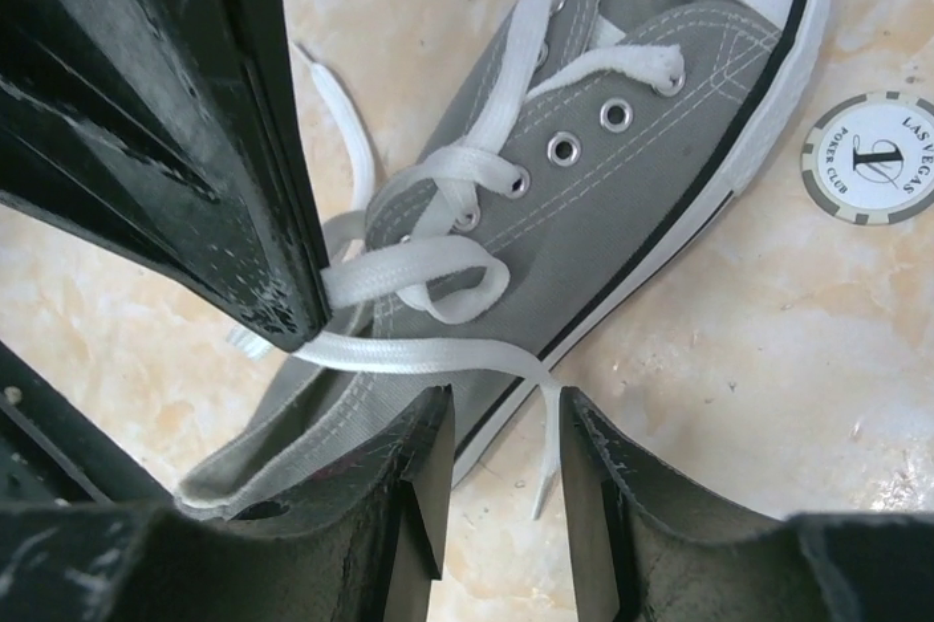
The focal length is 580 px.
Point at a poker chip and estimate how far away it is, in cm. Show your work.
Pixel: (882, 142)
Endpoints: (880, 93), (880, 224)
Size in pixels = 224 - 93 = 131 px
Real size: about 4.0 cm
Depth = focal length * real size / size in pixels = 580 * 4.0 / 131 = 17.7 cm
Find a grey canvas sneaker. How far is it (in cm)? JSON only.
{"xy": [624, 102], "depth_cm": 15.2}
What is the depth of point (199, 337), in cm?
26.3
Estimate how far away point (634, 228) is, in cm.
16.3
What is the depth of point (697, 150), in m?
0.158
